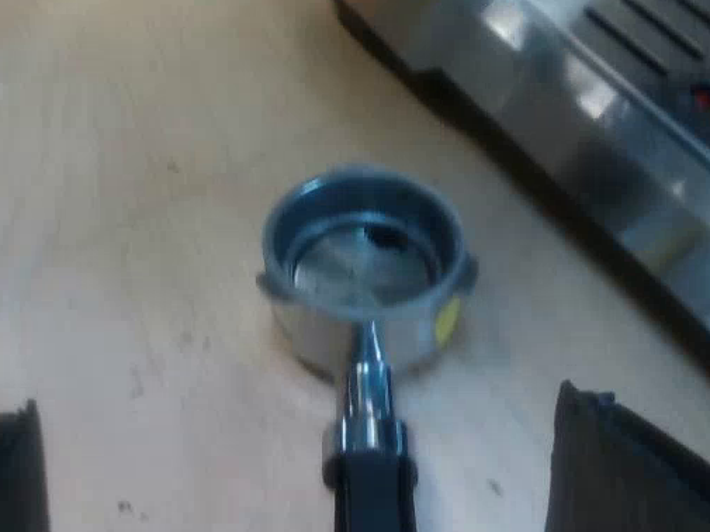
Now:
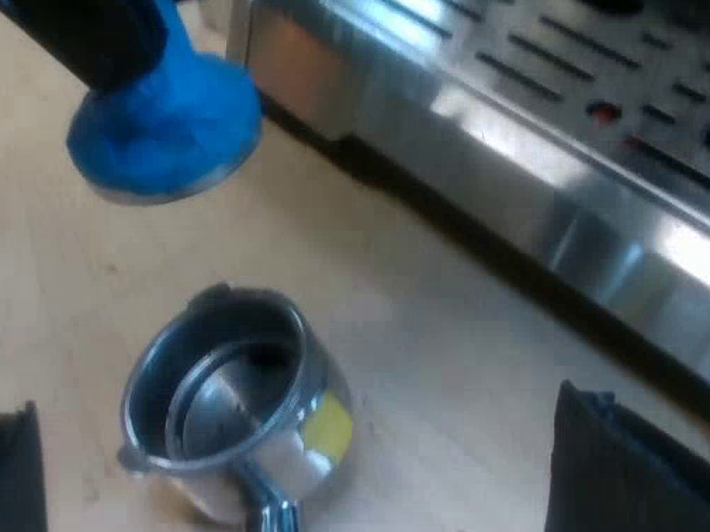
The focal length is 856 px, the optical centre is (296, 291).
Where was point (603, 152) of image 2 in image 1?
[703, 141]
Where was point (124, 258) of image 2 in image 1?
[188, 160]
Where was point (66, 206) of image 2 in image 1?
[134, 95]
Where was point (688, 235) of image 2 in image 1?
out of view
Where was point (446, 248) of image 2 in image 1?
[513, 203]
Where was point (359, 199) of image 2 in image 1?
[431, 137]
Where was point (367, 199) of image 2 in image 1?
[440, 138]
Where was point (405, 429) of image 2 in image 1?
[448, 381]
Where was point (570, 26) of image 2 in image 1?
out of view
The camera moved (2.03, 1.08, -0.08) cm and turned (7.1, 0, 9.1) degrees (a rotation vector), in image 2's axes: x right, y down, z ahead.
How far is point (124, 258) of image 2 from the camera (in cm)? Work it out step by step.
Match in image 1: (188, 160)
Lens distortion: small
Corrected for the turn = (188, 160) rotated by (-7.1, 0, -9.1) degrees = (178, 285)
Parallax in x = 178 - 124 = 54 px
Pixels from centre = 178 - 296 = -118 px
Depth = (focal length * move right - pixels from centre * move ahead) / parallax = (856 * 2.03 - (-118) * (-0.08)) / 54 = (1737.68 - 9.44) / 54 = 1728.24 / 54 = 32.0 cm
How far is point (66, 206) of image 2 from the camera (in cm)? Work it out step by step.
Match in image 1: (134, 95)
Lens distortion: small
Corrected for the turn = (134, 95) rotated by (-7.1, 0, -9.1) degrees = (117, 231)
Parallax in x = 117 - 66 = 51 px
Pixels from centre = 117 - 296 = -179 px
Depth = (focal length * move right - pixels from centre * move ahead) / parallax = (856 * 2.03 - (-179) * (-0.08)) / 51 = (1737.68 - 14.32) / 51 = 1723.36 / 51 = 33.8 cm
